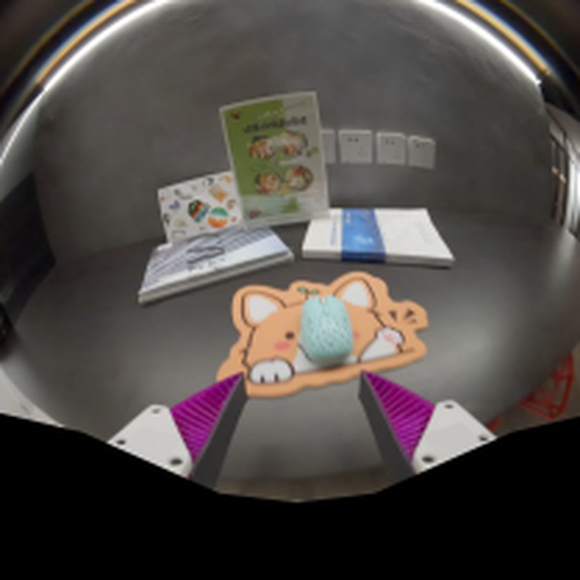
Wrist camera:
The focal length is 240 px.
(1) Which of the grey table at x=98, y=348 and the spot at pixel x=95, y=292 is the camera farther from?
Solution: The spot at pixel x=95, y=292
(2) Distance of the orange-and-cream cat-shaped mouse mat at x=265, y=320 from camera < 77 centimeters?
Solution: Yes
(3) Is the gap between the camera and the spot at pixel x=334, y=95 smaller than 20 centimeters?
Solution: No
(4) Locate an upright illustrated card and estimate the distance from the camera (centimeters).
Solution: x=273, y=156, 48.5 centimeters
(5) Do you have the small pale blue-green rounded mouse in sight?
Solution: Yes
